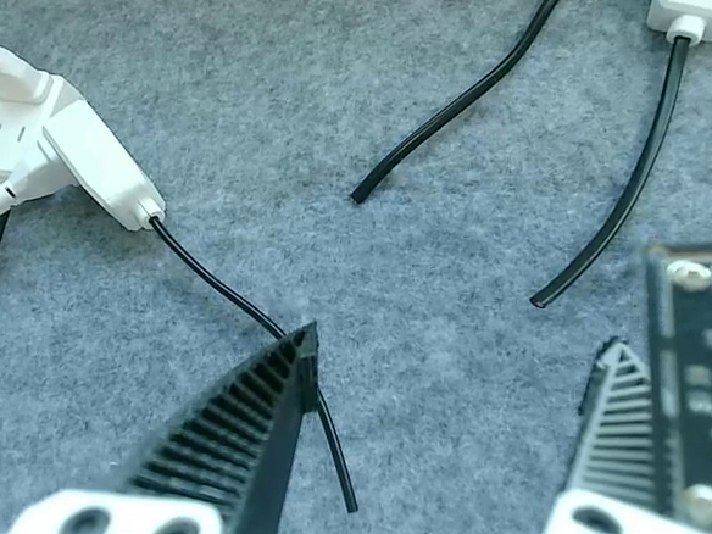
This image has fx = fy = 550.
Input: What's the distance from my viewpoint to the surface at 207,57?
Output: Approx. 263 mm
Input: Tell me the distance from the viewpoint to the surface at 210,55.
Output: Approx. 263 mm
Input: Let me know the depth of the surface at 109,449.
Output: Approx. 195 mm
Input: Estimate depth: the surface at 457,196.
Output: Approx. 221 mm
